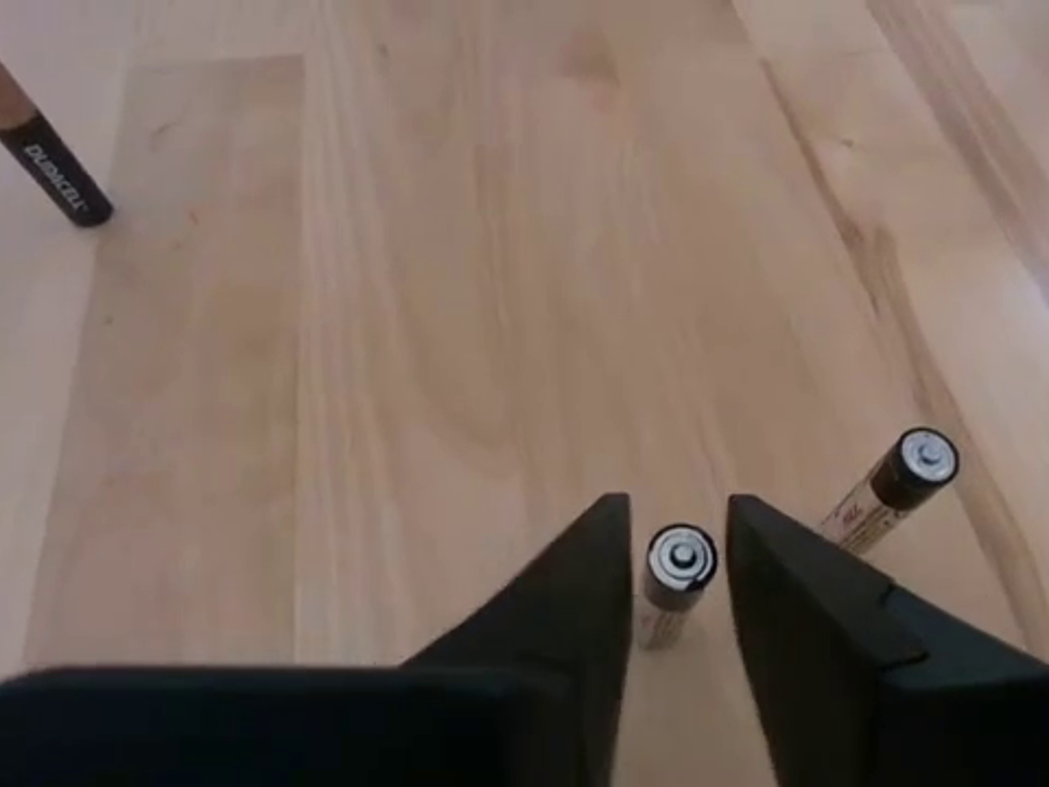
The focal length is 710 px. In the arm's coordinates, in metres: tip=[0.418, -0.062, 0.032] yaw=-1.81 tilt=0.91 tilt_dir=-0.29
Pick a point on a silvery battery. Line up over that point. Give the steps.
Silvery battery: pixel (678, 573)
Spot straight below the gripper: (692, 524)
Gap right in the image ≈ -0.004 m
Gap up in the image ≈ -0.009 m
Image right, in the arm's axes = (cos(yaw), sin(yaw)) = (cos(-1.81), sin(-1.81)) = (-0.237, -0.972)
Image up, in the arm's axes = (-sin(yaw), cos(yaw)) = (0.972, -0.237)
Move = gap right × image right + gap up × image up = -0.004 × (-0.237, -0.972) + (-0.009) × (0.972, -0.237) = (-0.008, 0.006) m
Target = tip + move = (0.418, -0.062) + (-0.008, 0.006) = (0.410, -0.056) m
Length of the move = √((-0.008)² + 0.006²) = 0.010 m
Lined up before moving (within 0.02 m)? 0.010 < 0.02, so yes
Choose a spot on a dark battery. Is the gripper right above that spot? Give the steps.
Dark battery: pixel (897, 486)
Spot straight below the gripper: (692, 524)
Gap right in the image ≈ 0.033 m
Gap up in the image ≈ 0.007 m
Image right, in the arm's axes = (cos(yaw), sin(yaw)) = (cos(-1.81), sin(-1.81)) = (-0.237, -0.972)
Image up, in the arm's axes = (-sin(yaw), cos(yaw)) = (0.972, -0.237)
Move = gap right × image right + gap up × image up = 0.033 × (-0.237, -0.972) + 0.007 × (0.972, -0.237) = (-0.001, -0.034) m
Target = tip + move = (0.418, -0.062) + (-0.001, -0.034) = (0.417, -0.096) m
Length of the move = √((-0.001)² + (-0.034)²) = 0.034 m
Lined up (within 0.02 m)? 0.034 ≥ 0.02, so no
